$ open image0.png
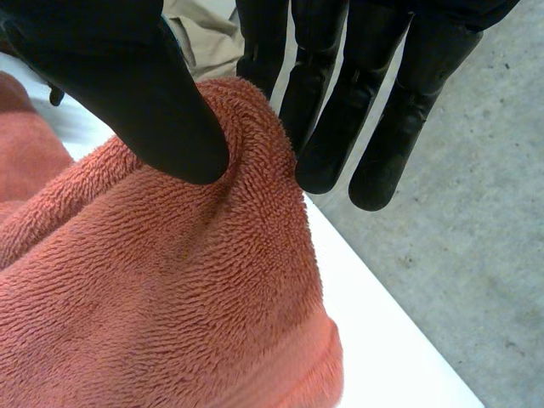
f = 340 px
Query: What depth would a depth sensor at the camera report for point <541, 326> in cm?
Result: Roughly 52.7 centimetres
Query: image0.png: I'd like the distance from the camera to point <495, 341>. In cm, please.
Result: Roughly 56.6 centimetres
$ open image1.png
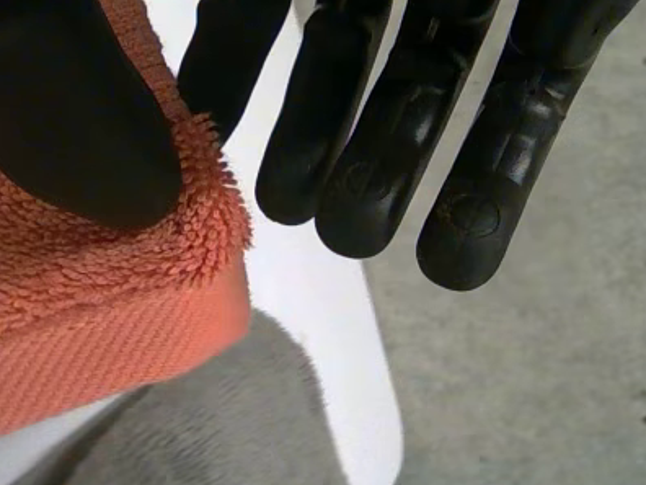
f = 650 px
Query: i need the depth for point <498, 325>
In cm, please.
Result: Roughly 58.8 centimetres
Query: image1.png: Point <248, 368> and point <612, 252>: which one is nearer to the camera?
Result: Point <248, 368>
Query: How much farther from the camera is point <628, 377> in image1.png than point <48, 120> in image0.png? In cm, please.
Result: 11.4 centimetres
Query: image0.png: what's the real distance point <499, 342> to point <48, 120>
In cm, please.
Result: Roughly 77.7 centimetres
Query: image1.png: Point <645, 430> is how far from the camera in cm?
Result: Roughly 56.0 centimetres
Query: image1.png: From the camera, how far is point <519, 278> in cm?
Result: Roughly 57.6 centimetres
